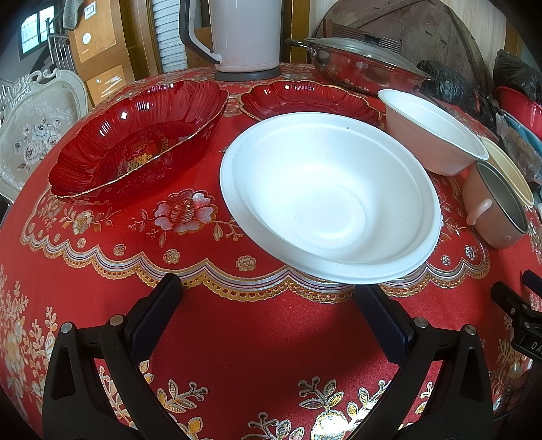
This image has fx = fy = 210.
How far is the deeper white bowl at pixel x=430, y=135 from where the picture was taken? A rough figure will do. Reply in plain English.
13 cm or so.
With the white foam bowl at pixel x=330, y=203 as zero, what's the depth of the spot at x=318, y=44? A rough figure will do. Reply in plain English.
Close to 11 cm.
Please tell me the depth of the spot at x=122, y=297 as seen from the camera. A rough figure will do. Reply in plain English.
Depth: 10 cm.
